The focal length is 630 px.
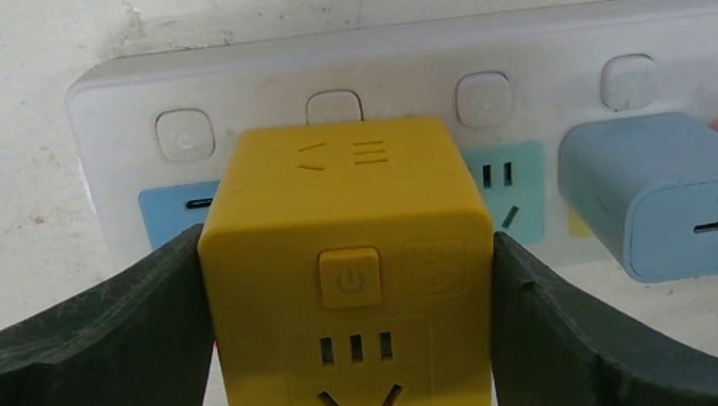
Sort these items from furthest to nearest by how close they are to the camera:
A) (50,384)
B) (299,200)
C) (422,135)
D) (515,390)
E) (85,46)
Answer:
(85,46)
(422,135)
(299,200)
(515,390)
(50,384)

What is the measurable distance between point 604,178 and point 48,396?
131 mm

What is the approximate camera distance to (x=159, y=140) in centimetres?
17.6

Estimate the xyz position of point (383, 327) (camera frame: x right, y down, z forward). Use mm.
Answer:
(5, 26, 134)

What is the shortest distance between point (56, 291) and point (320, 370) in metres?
0.14

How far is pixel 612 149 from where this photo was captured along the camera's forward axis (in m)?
0.16

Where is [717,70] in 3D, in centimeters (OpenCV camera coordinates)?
(10.3, -3.8, 17.5)

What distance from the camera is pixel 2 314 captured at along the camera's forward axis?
23.2 centimetres

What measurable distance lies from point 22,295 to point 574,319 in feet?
0.68

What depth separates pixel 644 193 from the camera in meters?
0.14

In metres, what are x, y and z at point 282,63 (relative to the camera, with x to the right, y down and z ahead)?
(-0.021, -0.038, 0.169)

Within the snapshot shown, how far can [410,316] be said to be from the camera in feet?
0.44

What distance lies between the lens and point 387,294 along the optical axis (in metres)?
0.13

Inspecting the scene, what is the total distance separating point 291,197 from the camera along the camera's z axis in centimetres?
13.5

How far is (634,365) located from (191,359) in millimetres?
84

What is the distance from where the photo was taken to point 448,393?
0.461 ft

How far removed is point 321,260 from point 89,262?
0.434 ft

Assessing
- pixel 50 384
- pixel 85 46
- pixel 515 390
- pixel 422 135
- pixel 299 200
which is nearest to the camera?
pixel 50 384

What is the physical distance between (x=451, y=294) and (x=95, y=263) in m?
0.15

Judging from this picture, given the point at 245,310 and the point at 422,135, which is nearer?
the point at 245,310

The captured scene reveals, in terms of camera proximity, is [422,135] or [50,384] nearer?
[50,384]

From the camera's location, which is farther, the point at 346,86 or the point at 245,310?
the point at 346,86

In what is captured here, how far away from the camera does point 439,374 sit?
139 mm
